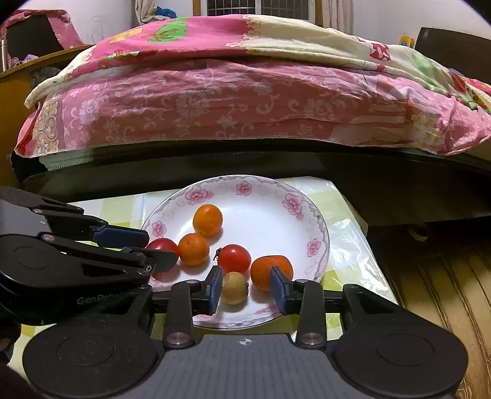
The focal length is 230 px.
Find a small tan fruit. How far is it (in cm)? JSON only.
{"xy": [234, 288], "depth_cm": 17.1}
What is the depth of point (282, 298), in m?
0.108
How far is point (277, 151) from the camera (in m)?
0.292
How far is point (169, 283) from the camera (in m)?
0.196
